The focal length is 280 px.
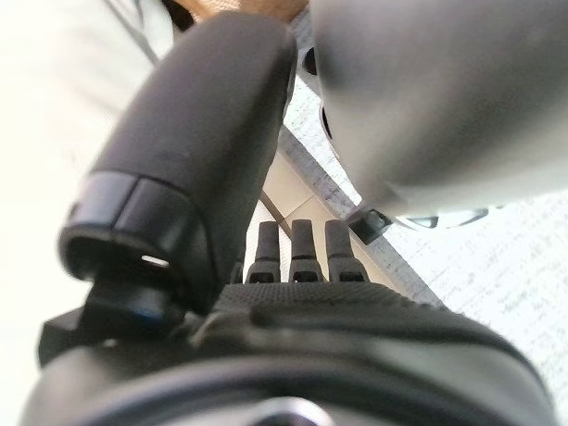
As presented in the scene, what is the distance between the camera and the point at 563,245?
1.747 ft

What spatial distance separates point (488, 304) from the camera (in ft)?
1.837

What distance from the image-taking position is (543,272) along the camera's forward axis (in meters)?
0.540

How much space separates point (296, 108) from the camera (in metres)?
0.664

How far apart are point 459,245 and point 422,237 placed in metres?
0.064

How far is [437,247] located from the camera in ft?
1.893

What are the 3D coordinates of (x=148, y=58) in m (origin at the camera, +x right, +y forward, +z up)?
(-0.254, 0.509, 0.291)

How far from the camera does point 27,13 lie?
40.2 centimetres

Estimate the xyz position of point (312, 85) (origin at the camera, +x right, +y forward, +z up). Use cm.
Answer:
(6.5, 65.8, 29.5)

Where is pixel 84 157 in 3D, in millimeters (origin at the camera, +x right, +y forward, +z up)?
(-256, 341, 71)

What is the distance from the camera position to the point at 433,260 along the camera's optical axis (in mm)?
579

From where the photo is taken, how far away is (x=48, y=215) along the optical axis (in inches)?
12.40

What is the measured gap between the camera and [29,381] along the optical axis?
0.992ft
